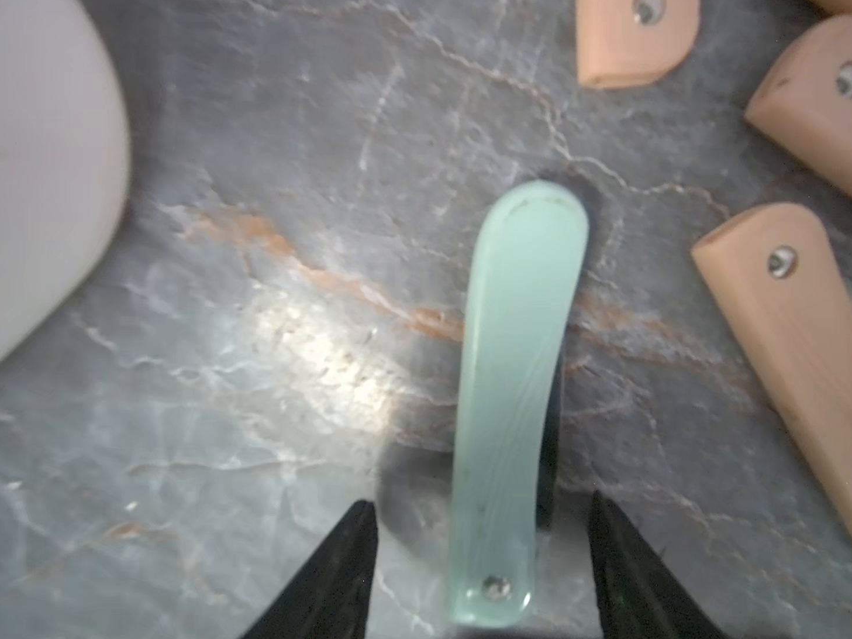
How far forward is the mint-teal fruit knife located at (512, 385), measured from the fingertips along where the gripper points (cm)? Roughly 0.6 cm
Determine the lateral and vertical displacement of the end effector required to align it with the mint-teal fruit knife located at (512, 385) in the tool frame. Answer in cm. Right 0.7 cm, up 3.5 cm
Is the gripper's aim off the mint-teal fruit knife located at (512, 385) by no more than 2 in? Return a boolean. True
